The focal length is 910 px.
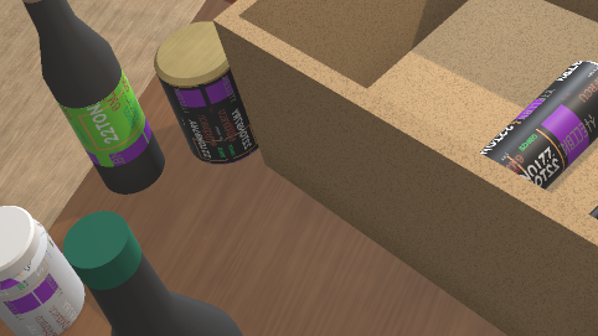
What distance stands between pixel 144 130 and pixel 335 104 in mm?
230

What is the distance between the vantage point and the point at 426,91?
31.82 inches

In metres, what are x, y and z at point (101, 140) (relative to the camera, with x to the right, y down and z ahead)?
(-0.165, -0.023, 0.750)

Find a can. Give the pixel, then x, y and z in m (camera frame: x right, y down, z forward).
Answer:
(560, 123), at (0.191, -0.033, 0.692)

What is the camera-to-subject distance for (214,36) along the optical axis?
29.45 inches

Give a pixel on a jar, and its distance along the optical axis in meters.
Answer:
(20, 273), 0.661 meters

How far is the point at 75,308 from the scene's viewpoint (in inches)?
28.36

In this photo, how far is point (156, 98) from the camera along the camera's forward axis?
878 millimetres

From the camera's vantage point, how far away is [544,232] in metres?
0.52

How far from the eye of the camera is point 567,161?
2.289ft

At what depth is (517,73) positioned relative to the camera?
2.623 ft

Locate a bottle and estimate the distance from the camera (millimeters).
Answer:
(89, 86), 705 millimeters

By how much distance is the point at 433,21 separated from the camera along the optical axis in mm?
846

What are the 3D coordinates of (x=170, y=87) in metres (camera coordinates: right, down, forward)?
(-0.104, -0.065, 0.734)
